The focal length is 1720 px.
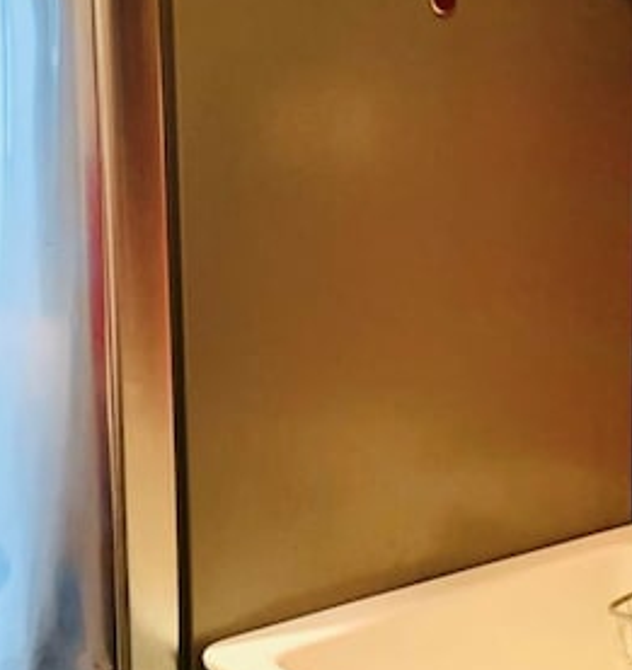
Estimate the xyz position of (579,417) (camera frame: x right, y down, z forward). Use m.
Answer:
(0.26, 0.08, 1.67)

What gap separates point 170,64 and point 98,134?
8 cm

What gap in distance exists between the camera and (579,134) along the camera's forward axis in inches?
63.6

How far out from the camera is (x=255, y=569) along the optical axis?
1438 millimetres

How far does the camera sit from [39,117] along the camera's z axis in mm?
1366

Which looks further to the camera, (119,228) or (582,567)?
(582,567)

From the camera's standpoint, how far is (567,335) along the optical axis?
64.7 inches

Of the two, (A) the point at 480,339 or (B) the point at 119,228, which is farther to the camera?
(A) the point at 480,339

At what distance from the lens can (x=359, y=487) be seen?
1500mm

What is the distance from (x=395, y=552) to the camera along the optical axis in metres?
1.54

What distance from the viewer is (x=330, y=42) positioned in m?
1.41

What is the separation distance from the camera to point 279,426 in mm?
1433

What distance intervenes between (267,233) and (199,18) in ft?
0.59

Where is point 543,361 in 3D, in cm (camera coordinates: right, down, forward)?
(22, 3, 163)

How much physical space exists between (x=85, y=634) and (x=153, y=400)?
217 millimetres

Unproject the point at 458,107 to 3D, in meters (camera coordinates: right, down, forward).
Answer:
(0.13, -0.20, 1.51)

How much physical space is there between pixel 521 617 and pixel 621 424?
26 cm

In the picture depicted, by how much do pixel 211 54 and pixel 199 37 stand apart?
2 cm

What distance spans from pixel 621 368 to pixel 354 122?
433 mm

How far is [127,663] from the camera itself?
1.39m
